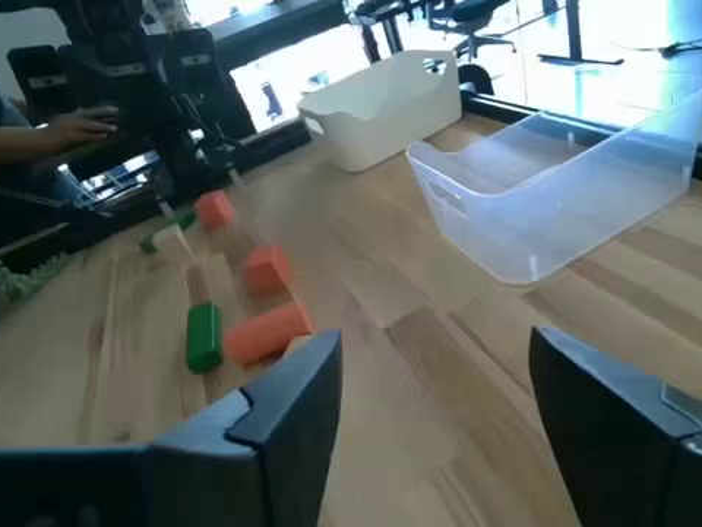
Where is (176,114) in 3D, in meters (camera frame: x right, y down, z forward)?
(-0.238, -0.204, 0.676)

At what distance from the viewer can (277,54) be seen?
3.697 ft

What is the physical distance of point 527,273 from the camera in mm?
329

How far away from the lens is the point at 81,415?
394mm

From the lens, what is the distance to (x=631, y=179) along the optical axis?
1.045 feet

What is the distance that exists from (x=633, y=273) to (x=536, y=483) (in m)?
0.17

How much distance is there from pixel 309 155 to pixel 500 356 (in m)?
0.50

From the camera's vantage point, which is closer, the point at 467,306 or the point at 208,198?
the point at 467,306

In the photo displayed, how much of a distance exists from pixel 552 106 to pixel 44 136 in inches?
26.93

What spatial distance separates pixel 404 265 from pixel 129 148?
1.531ft

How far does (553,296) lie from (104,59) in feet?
1.67

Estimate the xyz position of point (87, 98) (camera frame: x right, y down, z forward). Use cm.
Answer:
(-26.6, -16.7, 50.6)

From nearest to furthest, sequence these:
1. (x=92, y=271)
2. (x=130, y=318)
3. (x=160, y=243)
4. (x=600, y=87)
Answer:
(x=600, y=87), (x=130, y=318), (x=160, y=243), (x=92, y=271)

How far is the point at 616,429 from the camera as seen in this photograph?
68 millimetres

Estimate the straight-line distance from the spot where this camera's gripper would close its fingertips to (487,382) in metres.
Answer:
0.19

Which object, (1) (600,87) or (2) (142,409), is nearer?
(2) (142,409)

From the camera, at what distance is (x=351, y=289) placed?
406 mm

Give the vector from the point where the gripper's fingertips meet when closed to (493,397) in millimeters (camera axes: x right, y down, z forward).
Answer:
(63, 59, 163)

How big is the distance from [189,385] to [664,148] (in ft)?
1.29

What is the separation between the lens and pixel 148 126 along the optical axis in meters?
0.67

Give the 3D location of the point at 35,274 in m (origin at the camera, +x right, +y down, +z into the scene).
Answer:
(-0.420, 0.015, 0.673)

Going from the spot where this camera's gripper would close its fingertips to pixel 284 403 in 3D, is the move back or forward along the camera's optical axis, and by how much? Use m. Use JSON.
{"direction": "back", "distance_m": 0.037}

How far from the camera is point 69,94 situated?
51.3 centimetres

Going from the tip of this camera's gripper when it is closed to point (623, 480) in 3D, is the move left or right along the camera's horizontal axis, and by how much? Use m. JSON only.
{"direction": "right", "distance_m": 0.020}

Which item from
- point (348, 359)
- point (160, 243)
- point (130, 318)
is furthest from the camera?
point (160, 243)

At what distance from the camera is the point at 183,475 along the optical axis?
0.04m

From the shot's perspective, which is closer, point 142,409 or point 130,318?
point 142,409
